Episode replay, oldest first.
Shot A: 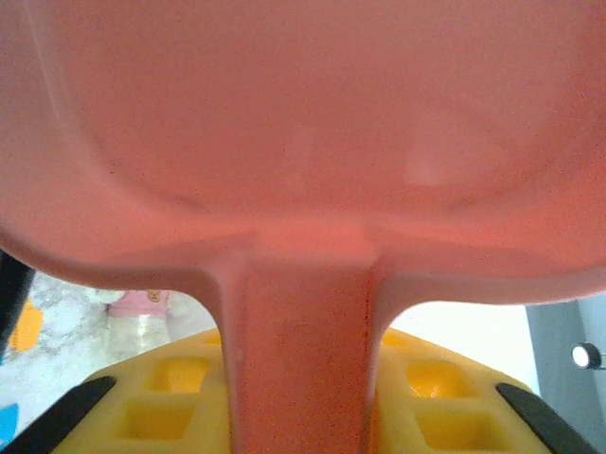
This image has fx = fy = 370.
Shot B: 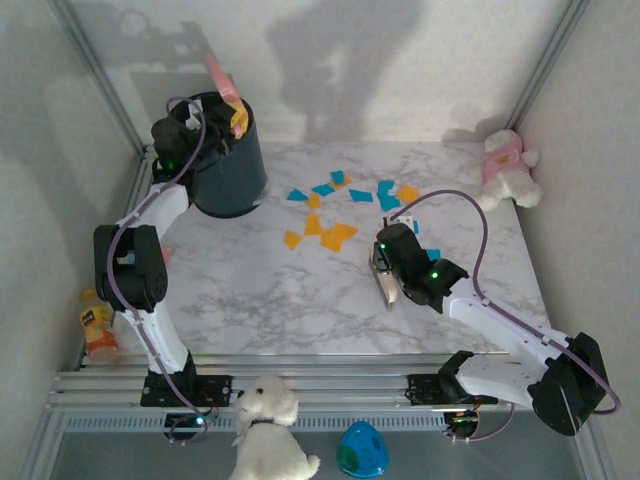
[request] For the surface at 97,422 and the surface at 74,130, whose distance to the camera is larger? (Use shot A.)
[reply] The surface at 74,130 is deeper.
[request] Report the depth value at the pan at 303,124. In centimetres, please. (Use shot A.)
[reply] 8.0 centimetres.
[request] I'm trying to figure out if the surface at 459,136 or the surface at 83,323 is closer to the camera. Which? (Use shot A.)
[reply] The surface at 459,136 is closest.
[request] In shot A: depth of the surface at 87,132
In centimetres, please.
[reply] That's 8.4 centimetres.
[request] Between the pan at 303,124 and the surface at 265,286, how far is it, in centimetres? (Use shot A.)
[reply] Estimated: 3.6 centimetres.
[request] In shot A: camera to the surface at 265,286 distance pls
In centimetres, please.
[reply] Depth: 6.5 centimetres.
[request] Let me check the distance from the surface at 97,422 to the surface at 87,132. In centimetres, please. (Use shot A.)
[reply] That's roughly 6.0 centimetres.
